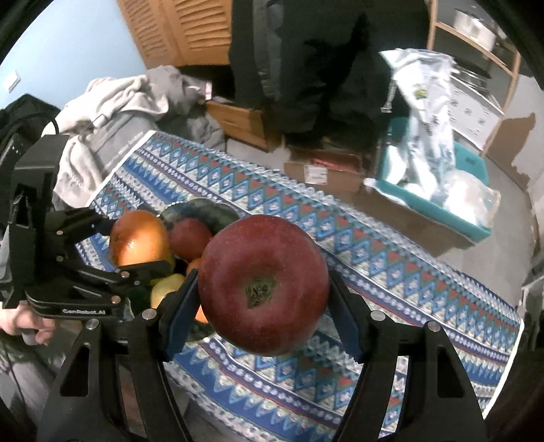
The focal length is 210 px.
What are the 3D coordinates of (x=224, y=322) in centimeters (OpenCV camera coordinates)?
(-1.7, 4.7, 8.7)

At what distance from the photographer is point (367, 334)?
0.216ft

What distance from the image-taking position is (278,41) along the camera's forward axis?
0.345 meters

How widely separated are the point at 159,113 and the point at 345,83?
55.6cm

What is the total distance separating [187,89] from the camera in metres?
0.700

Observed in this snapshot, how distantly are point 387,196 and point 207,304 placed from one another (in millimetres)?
438

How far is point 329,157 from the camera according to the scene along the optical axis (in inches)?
28.22

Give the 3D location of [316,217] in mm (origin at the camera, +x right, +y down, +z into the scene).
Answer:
(87, -4, 336)

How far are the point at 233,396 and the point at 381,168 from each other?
51.8 centimetres

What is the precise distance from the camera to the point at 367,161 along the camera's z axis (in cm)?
64.5

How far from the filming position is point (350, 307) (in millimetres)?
80

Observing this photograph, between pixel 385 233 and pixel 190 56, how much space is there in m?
0.900

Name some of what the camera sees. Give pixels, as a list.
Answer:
- small orange fruit [194, 265]
- teal bin [472, 169]

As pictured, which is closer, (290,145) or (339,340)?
(339,340)

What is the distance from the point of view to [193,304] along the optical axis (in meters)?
0.097

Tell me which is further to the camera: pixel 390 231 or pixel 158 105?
pixel 158 105

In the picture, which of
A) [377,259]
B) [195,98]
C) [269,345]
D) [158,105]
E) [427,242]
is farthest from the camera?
[195,98]

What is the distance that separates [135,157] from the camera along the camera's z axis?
47.3 cm
